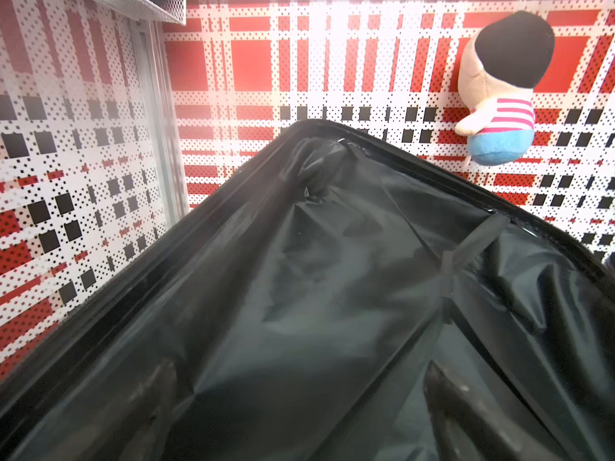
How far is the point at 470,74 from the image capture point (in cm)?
35.5

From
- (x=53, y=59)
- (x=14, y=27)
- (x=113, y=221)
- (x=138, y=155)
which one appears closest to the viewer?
(x=14, y=27)

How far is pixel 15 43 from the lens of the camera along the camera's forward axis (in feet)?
0.779

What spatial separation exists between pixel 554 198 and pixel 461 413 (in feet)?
1.964

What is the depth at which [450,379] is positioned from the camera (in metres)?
0.081

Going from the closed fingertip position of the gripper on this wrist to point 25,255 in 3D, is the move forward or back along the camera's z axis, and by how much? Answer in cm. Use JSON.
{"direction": "forward", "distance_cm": 17.0}

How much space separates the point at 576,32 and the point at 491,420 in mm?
573

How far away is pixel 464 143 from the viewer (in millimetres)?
464

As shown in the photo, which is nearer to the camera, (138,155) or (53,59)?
(53,59)

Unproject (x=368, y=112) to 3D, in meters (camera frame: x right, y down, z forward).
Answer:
(0.105, -0.194, 0.457)

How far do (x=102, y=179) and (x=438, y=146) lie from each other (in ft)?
1.776

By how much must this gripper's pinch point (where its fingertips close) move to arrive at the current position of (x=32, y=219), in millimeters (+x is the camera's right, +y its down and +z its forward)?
(-296, -60, 172)

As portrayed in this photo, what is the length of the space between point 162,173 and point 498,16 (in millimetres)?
593

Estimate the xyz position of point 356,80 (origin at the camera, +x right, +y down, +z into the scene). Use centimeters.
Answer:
(8.1, -23.7, 43.8)

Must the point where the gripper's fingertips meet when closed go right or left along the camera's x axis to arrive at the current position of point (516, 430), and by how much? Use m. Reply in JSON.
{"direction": "right", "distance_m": 0.054}

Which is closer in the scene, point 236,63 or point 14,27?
point 14,27

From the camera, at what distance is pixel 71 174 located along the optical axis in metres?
0.307

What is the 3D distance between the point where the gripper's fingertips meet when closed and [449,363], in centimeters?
19.4

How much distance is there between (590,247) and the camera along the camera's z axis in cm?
52.6

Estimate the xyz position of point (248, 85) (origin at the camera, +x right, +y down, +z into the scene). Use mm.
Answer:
(-105, -240, 451)

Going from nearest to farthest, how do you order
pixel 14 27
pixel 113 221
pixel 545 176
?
pixel 14 27 → pixel 113 221 → pixel 545 176

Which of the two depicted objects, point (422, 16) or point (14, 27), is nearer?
point (14, 27)

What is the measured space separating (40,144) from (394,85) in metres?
0.489

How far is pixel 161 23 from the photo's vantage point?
417 mm

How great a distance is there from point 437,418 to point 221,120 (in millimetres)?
507

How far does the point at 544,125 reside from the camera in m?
0.449

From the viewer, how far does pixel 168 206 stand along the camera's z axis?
49.9 centimetres
